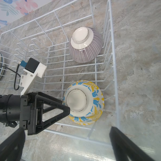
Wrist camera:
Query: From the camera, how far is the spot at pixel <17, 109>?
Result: 176 millimeters
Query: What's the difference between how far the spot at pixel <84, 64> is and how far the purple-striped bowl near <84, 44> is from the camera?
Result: 65 millimeters
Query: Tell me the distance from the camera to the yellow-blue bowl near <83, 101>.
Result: 212 millimeters
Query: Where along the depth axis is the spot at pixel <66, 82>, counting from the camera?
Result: 331 millimeters
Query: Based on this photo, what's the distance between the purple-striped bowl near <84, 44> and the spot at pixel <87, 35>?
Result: 24 millimeters
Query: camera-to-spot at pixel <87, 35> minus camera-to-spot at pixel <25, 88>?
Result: 64 millimeters
